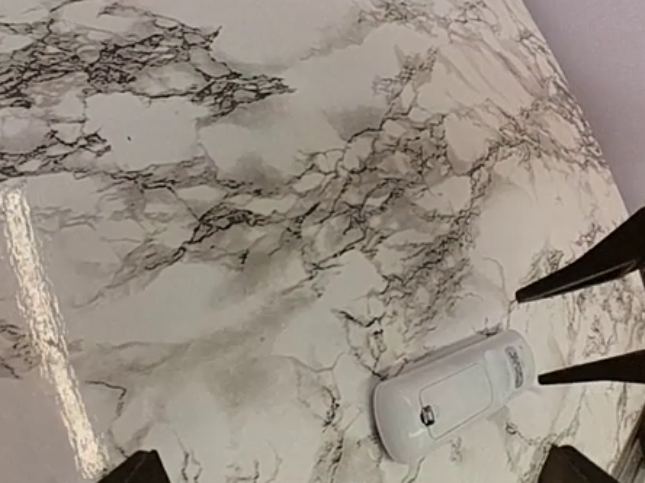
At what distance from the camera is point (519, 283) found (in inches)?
14.33

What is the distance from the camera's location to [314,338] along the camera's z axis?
0.770ft

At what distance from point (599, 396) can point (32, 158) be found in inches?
18.58

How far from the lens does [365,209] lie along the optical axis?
28.5cm

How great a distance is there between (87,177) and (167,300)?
0.063m

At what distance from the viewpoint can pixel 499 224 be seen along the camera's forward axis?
0.373m

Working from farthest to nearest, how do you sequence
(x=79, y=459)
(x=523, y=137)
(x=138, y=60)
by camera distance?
(x=523, y=137)
(x=138, y=60)
(x=79, y=459)

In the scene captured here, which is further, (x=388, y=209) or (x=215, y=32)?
(x=388, y=209)

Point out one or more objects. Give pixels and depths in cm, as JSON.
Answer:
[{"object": "remote", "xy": [456, 395], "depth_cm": 24.8}]

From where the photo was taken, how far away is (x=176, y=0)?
0.251 metres

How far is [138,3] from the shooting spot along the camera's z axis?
234mm

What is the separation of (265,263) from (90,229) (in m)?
0.083

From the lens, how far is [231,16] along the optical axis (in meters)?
0.273

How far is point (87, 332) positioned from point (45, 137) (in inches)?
3.33

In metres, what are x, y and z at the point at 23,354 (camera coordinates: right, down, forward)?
(-0.109, 0.042, 0.154)

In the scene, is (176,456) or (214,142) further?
(214,142)

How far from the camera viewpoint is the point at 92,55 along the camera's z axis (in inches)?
8.21

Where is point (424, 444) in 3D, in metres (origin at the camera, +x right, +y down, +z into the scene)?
(0.050, 0.102, 0.227)
